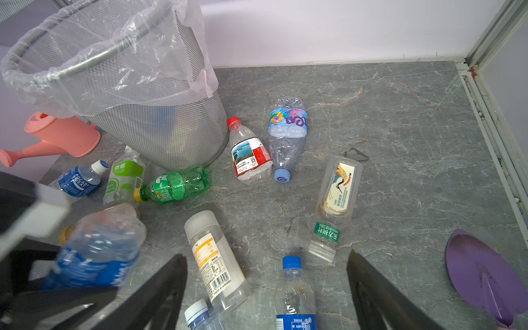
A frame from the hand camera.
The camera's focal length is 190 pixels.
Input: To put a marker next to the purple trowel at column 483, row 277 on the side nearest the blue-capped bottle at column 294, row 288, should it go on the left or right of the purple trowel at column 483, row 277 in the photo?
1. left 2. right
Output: 1
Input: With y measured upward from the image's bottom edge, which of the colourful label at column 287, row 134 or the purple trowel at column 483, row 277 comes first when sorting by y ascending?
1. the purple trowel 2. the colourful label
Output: 1
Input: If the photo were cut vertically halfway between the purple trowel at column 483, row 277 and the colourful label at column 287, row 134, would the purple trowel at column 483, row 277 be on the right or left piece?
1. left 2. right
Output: 2
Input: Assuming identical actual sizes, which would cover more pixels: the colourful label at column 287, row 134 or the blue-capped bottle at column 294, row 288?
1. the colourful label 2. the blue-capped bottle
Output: 2
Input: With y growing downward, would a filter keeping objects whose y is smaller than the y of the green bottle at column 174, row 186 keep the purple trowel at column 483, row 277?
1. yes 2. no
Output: 2
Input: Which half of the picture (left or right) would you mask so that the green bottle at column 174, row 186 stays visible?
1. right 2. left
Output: 1
